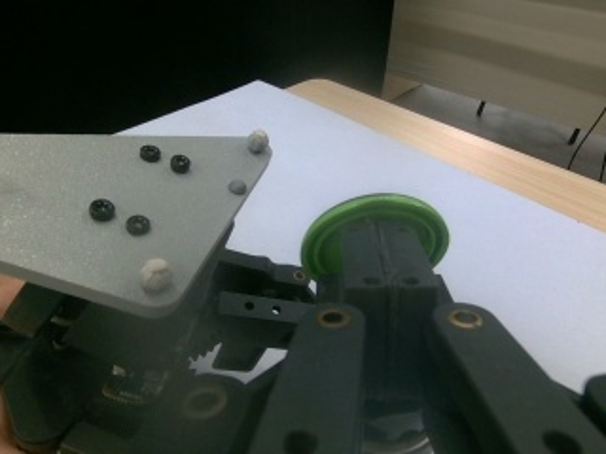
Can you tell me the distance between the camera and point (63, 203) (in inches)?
2.69

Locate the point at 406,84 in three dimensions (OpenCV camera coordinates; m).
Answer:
(0.440, -0.606, 1.711)

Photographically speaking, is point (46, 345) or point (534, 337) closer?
point (46, 345)

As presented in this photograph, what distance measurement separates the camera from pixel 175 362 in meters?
0.101

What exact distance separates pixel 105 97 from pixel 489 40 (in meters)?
1.131

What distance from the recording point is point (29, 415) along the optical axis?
0.283 ft

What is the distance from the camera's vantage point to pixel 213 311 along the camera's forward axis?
135 mm

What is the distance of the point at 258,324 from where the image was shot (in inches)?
5.50

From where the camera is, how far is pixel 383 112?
49.1cm

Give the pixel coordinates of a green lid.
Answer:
[375,214]

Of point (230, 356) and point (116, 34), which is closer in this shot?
point (230, 356)

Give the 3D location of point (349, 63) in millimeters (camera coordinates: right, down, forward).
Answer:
(132, -457, 1139)

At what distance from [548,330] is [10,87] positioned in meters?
0.736

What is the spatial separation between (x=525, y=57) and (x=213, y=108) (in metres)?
1.138

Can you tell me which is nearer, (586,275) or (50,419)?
(50,419)

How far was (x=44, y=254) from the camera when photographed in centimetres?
6.2

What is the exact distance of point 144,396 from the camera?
0.095m

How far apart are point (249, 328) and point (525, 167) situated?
1.164 feet
